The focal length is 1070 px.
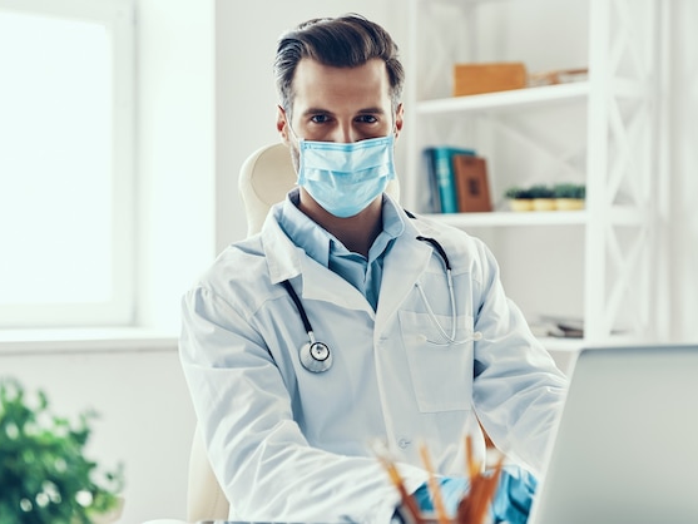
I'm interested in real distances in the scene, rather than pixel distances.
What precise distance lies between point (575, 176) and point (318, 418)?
184 cm

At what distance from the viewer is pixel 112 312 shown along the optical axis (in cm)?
322

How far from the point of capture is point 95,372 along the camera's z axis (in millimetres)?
2788

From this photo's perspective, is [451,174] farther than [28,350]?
Yes

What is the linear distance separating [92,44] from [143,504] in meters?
1.37

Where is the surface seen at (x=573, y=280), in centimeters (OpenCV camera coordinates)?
(68, 6, 323)

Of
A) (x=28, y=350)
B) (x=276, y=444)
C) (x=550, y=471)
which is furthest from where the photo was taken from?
(x=28, y=350)

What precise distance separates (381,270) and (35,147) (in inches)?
68.6

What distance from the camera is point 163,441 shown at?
9.44 feet

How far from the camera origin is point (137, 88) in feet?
10.7

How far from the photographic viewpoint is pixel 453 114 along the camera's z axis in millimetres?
3419

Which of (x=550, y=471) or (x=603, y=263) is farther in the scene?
(x=603, y=263)

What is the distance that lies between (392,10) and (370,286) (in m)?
1.94

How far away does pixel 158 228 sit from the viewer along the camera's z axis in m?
3.17

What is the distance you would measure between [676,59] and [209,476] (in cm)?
189

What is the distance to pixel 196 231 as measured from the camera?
3042 mm

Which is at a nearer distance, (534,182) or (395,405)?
(395,405)

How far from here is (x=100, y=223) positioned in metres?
3.23

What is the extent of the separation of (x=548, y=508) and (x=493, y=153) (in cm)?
278

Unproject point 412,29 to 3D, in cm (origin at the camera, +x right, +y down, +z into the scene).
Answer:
(20, -73, 336)

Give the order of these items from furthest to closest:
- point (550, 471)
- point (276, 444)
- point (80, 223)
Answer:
point (80, 223) > point (276, 444) > point (550, 471)

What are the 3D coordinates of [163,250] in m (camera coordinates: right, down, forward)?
(-0.55, -0.04, 3.15)

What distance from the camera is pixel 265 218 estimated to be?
6.23ft
